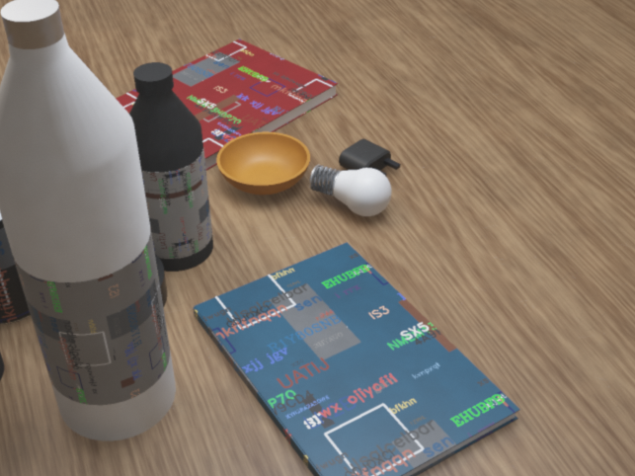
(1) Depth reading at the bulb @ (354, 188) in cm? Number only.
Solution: 79.9
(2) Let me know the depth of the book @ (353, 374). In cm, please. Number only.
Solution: 65.9
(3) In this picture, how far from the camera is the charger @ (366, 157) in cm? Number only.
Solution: 86.5
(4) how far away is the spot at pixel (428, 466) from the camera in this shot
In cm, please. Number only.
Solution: 60.8
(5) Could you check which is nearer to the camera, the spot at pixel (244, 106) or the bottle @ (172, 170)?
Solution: bottle @ (172, 170)
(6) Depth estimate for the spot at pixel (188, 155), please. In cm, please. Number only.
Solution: 69.9
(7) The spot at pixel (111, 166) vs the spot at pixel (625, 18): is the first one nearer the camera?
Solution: yes
